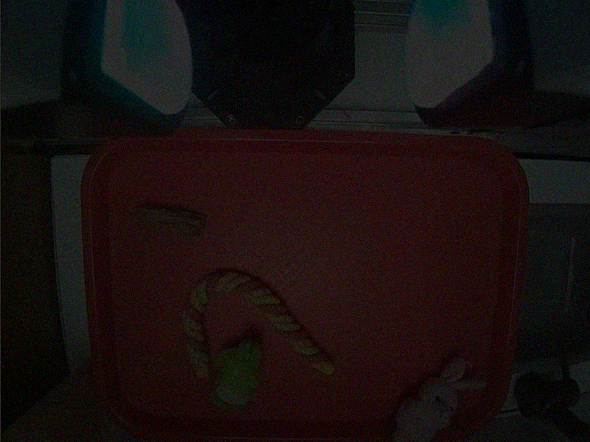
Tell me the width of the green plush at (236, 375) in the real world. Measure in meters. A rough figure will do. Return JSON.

{"answer_m": 0.04}

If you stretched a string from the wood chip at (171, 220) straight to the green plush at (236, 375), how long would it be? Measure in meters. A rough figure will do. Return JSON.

{"answer_m": 0.15}

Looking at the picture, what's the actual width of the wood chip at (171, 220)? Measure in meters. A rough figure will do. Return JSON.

{"answer_m": 0.02}

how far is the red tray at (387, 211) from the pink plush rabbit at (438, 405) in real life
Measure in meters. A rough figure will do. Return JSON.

{"answer_m": 0.20}

